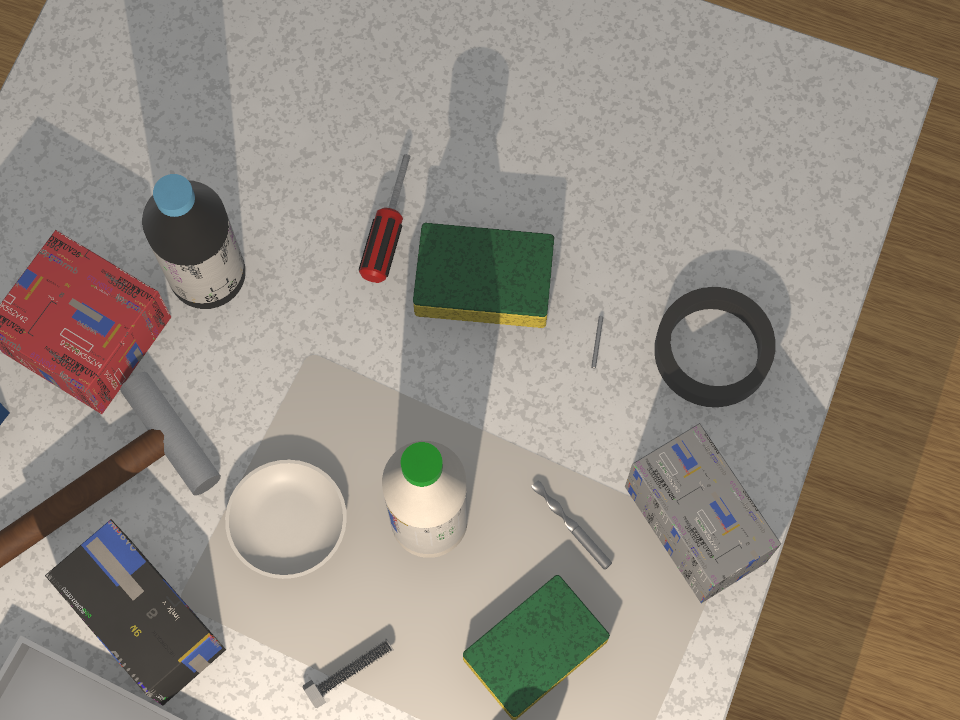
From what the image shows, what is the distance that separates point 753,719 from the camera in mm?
2074

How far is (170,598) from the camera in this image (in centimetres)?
132.6

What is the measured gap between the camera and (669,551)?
4.602ft

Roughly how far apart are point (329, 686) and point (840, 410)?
1.024 meters

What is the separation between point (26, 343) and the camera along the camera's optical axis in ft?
4.591

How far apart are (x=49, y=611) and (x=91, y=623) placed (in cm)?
9.4

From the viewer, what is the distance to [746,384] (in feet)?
4.696

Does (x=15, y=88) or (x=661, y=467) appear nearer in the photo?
(x=661, y=467)

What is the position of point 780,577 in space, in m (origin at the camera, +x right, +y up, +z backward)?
(0.369, -0.267, -2.127)

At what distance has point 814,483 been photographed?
7.097 feet

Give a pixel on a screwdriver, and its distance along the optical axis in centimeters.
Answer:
(384, 235), 147.2 centimeters

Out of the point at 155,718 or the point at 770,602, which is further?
the point at 770,602

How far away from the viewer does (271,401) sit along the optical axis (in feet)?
4.766

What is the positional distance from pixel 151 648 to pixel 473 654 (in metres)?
0.248

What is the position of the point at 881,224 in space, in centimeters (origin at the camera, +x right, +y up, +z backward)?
(34.8, 11.7, -150.1)

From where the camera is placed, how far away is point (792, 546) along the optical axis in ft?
7.017

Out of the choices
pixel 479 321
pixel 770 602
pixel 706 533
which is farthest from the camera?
pixel 770 602

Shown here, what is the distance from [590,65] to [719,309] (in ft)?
0.835
